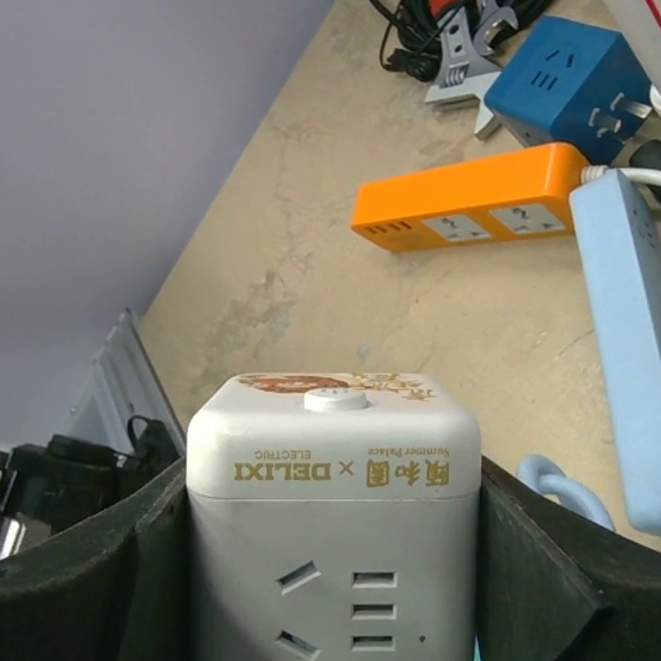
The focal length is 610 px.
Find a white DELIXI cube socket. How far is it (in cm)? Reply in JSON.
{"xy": [336, 458], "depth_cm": 9.9}
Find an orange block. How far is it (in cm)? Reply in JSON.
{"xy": [493, 198], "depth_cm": 33.9}
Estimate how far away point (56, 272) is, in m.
0.665
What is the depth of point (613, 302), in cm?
27.8
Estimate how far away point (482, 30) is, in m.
0.431
